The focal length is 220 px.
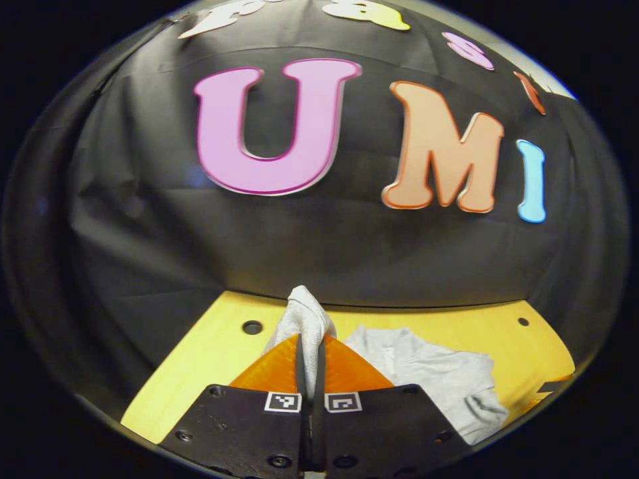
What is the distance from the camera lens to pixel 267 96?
0.31 metres

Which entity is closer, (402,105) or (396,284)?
(402,105)

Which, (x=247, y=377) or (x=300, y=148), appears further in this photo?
(x=300, y=148)

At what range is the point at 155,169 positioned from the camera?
1.141ft

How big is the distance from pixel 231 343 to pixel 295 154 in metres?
0.46

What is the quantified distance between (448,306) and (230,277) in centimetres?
61.3

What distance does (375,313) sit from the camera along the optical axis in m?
0.52

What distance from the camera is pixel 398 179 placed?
0.38 metres

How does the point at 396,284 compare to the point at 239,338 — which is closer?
the point at 239,338

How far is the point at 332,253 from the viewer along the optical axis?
45.3 centimetres

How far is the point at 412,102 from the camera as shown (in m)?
0.31

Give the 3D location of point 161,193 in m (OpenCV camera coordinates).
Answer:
(-0.357, -0.119, 0.376)

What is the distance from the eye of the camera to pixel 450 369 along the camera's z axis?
31.8 cm

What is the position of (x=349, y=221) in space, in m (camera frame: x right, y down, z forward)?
(0.061, -0.041, 0.420)

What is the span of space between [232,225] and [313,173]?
0.21 metres

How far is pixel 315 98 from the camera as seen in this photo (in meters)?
0.30

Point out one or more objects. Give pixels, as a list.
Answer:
- cuff (303,316)
